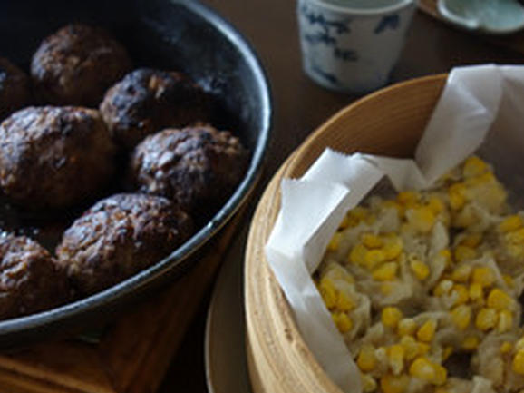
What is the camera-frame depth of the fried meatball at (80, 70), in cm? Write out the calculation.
Opposite edges: (29, 66), (131, 66)
Real size across the line of sight ≈ 5.0 cm
Size in the image = 131 − 29 = 102 px
Focal length ≈ 790 px
Depth = focal length × real size / size in the image = 790 × 5.0 / 102 = 38.7 cm
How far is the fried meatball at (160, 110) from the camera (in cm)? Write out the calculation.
Opposite edges: (105, 122), (201, 87)
Real size across the line of sight ≈ 4.8 cm
Size in the image = √((201 − 105)² + (122 − 87)²) = 102 px
Depth = focal length × real size / size in the image = 790 × 4.8 / 102 = 37.2 cm
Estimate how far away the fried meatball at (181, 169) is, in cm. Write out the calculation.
Opposite edges: (129, 165), (248, 165)
Real size across the line of sight ≈ 5.1 cm
Size in the image = 248 − 129 = 119 px
Depth = focal length × real size / size in the image = 790 × 5.1 / 119 = 33.9 cm
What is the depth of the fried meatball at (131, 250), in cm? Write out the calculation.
Opposite edges: (66, 275), (184, 211)
Real size across the line of sight ≈ 5.2 cm
Size in the image = √((184 − 66)² + (275 − 211)²) = 134 px
Depth = focal length × real size / size in the image = 790 × 5.2 / 134 = 30.7 cm
